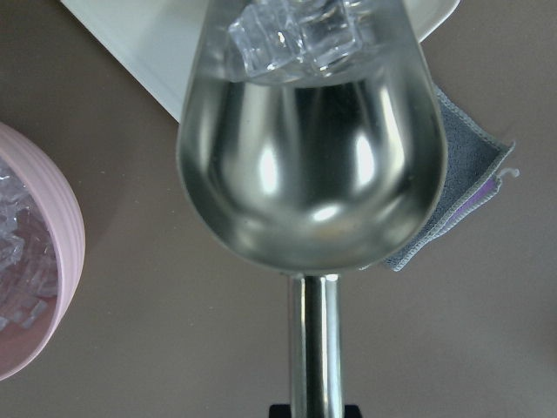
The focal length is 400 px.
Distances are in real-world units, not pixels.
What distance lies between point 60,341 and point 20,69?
0.779 feet

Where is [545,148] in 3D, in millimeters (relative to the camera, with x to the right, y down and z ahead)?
(203, -45, 307)

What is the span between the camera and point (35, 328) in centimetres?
29.6

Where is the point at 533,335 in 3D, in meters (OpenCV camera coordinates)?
(0.222, 0.112, 0.350)

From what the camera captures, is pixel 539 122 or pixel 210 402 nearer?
pixel 539 122

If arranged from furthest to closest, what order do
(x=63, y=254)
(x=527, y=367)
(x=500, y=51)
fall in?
(x=527, y=367) > (x=500, y=51) > (x=63, y=254)

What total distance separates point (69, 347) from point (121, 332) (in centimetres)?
5.4

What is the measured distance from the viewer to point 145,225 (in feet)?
1.099

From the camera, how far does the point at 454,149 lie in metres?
0.308

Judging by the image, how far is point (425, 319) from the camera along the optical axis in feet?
1.147

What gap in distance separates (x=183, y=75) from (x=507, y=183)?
0.263m

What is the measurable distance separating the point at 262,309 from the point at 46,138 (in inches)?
8.86

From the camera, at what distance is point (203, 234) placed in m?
0.336

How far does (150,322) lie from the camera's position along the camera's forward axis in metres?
0.360

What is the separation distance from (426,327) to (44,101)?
1.194 feet

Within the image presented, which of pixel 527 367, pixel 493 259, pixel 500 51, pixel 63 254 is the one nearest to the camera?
pixel 63 254

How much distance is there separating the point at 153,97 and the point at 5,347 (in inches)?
8.51

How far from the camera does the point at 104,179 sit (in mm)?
326

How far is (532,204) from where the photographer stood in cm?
31.9

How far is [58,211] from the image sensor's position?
9.95 inches

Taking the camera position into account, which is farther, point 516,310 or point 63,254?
point 516,310

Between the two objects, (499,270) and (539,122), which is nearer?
(539,122)

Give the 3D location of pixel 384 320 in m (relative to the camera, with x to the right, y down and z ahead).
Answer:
(0.091, 0.099, 0.351)
